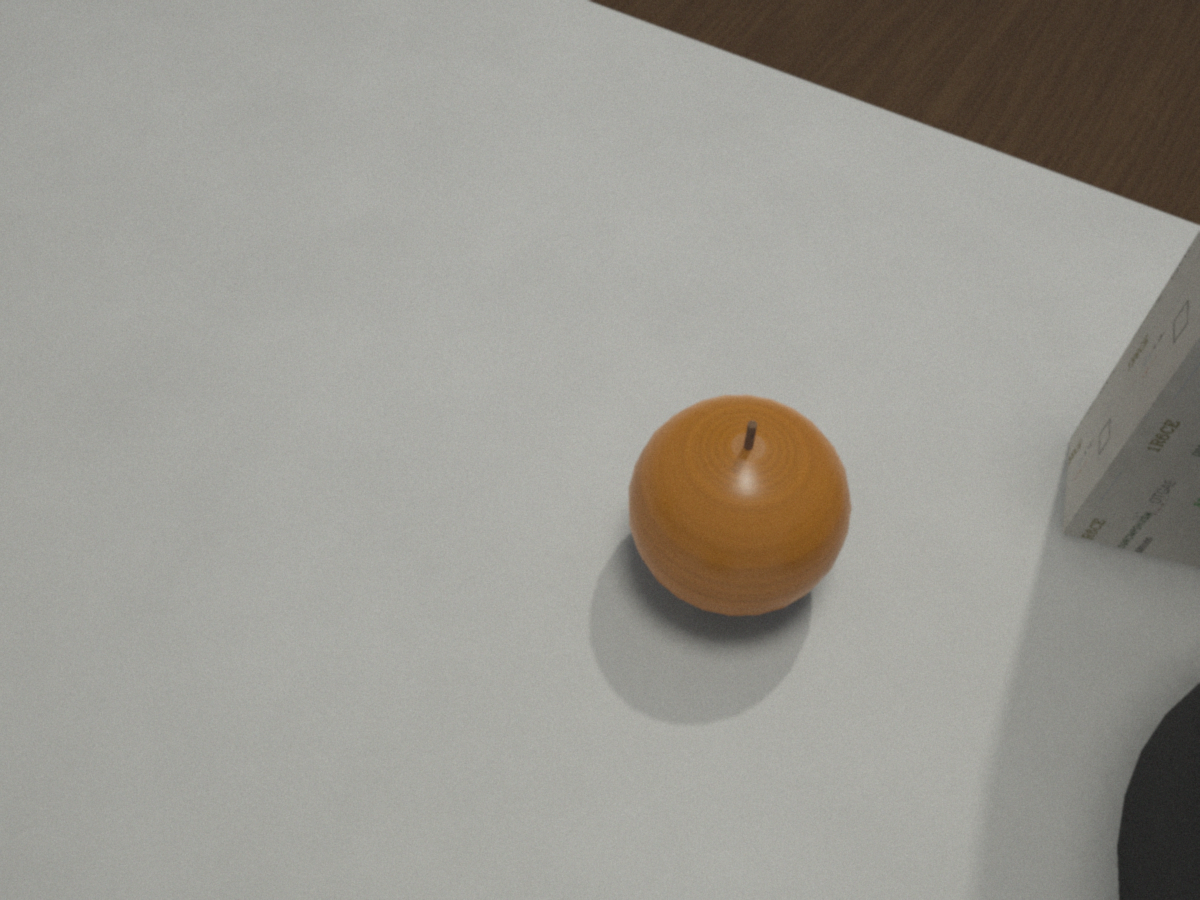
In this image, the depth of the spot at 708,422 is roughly 11 inches.
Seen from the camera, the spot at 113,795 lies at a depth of 11 inches.
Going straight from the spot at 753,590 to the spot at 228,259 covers 10 inches.
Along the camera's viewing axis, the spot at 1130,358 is 12 inches out.
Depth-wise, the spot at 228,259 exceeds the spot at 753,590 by 5 inches.
